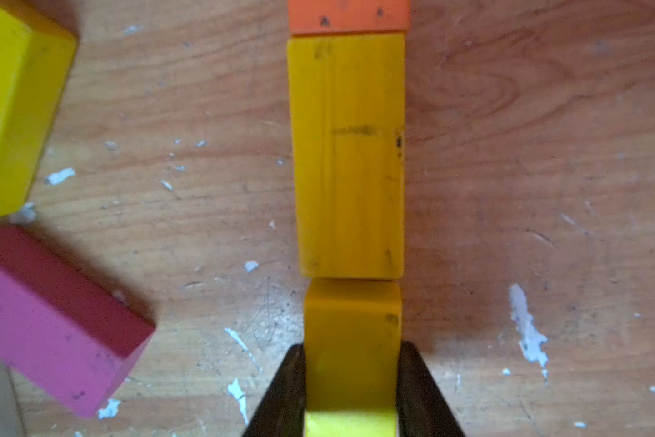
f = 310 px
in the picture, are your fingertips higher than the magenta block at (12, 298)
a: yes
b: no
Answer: b
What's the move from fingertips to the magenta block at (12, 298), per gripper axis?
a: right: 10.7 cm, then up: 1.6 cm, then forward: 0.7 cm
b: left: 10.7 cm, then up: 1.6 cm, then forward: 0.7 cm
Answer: b
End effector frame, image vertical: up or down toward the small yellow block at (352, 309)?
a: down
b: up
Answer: b
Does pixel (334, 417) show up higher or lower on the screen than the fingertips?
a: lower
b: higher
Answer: a
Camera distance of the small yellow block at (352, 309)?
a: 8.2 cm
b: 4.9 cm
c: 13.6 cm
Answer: a
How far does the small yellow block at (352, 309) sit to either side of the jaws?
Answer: Left: 0.1 cm.
